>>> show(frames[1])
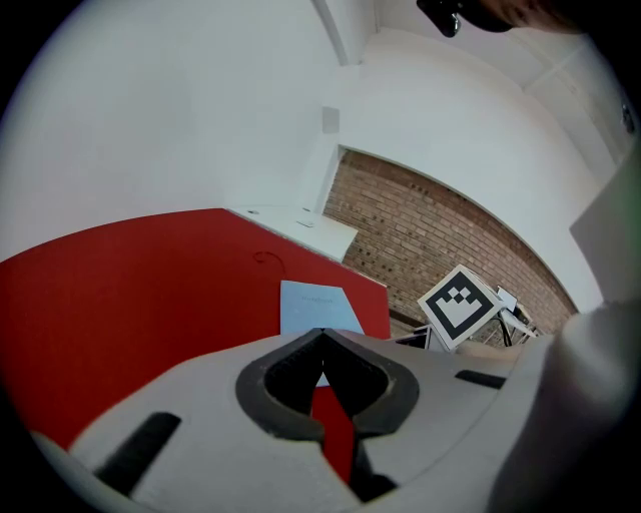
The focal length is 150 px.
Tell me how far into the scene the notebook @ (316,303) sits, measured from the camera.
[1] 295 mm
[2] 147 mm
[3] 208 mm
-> 1
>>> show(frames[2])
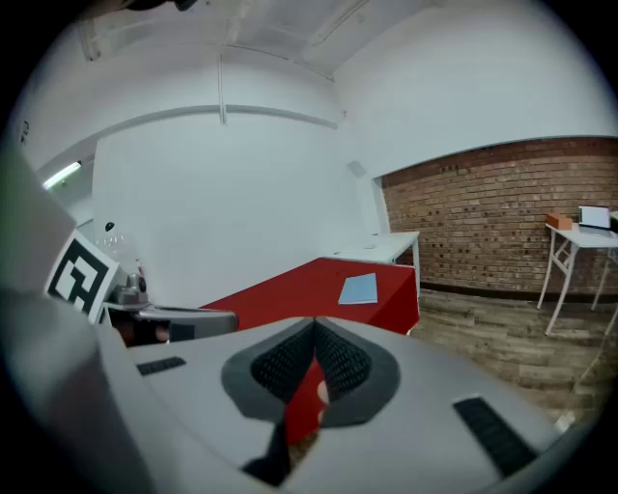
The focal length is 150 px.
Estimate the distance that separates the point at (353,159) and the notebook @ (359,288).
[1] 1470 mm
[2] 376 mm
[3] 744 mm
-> 1
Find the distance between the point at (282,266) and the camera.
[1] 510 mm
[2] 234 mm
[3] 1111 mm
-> 3
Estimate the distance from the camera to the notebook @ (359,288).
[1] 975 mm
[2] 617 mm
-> 2
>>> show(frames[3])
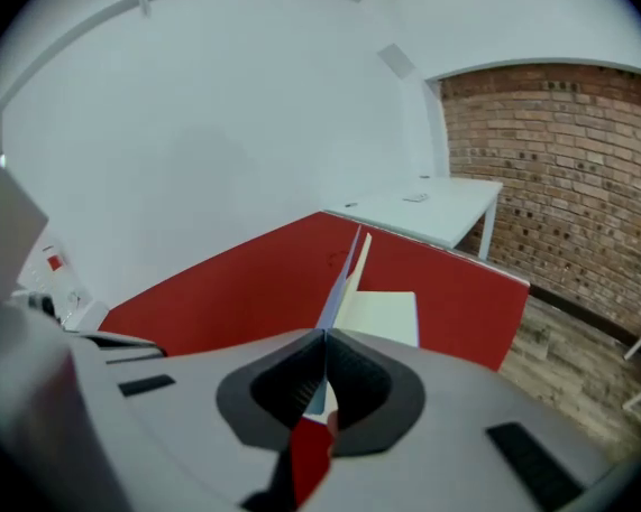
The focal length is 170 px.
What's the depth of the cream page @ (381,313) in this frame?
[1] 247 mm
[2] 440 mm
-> 1
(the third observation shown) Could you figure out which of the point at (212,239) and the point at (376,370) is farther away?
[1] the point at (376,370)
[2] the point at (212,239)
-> 2
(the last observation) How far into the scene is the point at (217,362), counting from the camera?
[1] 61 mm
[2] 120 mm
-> 1
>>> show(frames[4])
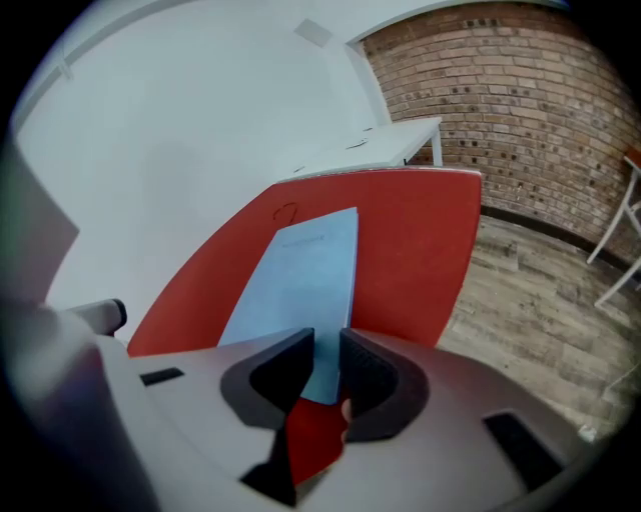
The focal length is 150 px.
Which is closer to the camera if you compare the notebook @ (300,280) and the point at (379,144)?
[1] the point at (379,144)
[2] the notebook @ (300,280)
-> 2
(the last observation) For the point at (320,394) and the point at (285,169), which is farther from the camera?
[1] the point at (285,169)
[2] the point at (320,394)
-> 1
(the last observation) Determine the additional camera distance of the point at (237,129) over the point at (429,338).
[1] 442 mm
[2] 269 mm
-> 1
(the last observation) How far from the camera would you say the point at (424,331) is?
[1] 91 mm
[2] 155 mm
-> 1
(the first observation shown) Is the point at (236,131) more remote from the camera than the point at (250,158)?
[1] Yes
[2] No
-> 2
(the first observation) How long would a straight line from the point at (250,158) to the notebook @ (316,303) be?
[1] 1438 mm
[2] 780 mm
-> 2
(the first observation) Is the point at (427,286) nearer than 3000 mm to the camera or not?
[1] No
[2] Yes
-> 2
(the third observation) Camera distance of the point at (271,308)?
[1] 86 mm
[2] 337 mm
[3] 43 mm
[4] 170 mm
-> 2
